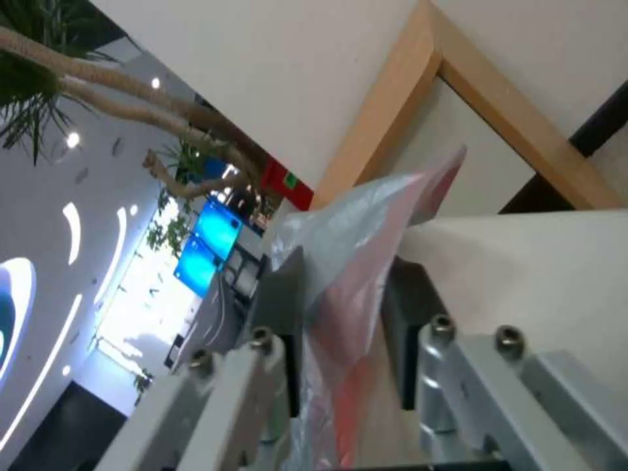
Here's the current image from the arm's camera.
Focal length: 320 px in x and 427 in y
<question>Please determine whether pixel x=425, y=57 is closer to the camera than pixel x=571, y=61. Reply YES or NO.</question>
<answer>YES</answer>
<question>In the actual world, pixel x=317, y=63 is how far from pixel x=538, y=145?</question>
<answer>Roughly 46.8 cm</answer>
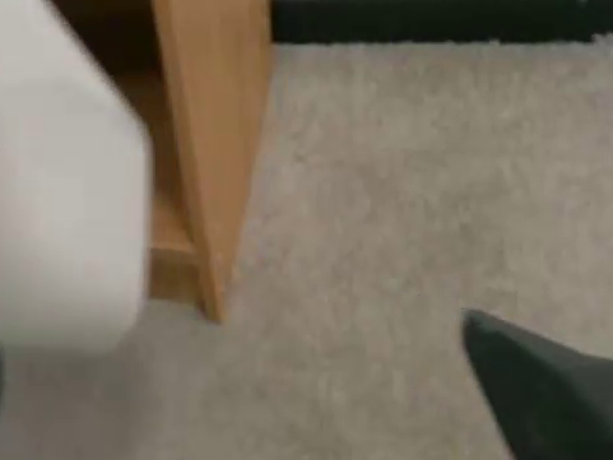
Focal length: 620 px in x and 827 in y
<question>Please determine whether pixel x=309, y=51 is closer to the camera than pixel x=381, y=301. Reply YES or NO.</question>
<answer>NO</answer>
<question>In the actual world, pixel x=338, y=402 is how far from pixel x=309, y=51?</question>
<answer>Roughly 39.8 cm</answer>
